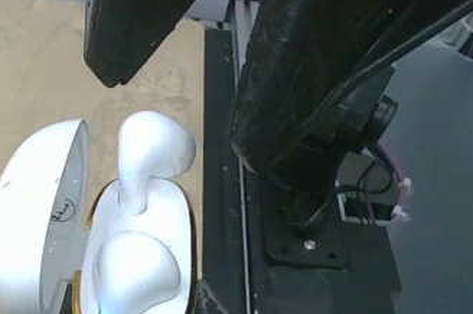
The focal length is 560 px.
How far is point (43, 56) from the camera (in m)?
0.58
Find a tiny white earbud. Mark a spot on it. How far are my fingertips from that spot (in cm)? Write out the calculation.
Where the fingertips would meet: at (138, 288), depth ≈ 14.8 cm
Tiny white earbud: at (136, 277), depth ≈ 9.7 cm
Ahead = object depth − fingertip depth = 9.7 − 14.8 = -5.1 cm
Right of the fingertips ≈ 0.2 cm
Down from the fingertips ≈ -1.0 cm
Total distance = √(ahead² + right² + down²) = √((-5.1)² + 0.2² + (-1.0)²) = 5.2 cm
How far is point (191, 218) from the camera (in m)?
0.12
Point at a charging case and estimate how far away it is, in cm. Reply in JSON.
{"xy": [39, 245], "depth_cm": 9.1}
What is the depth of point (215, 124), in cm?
55.9
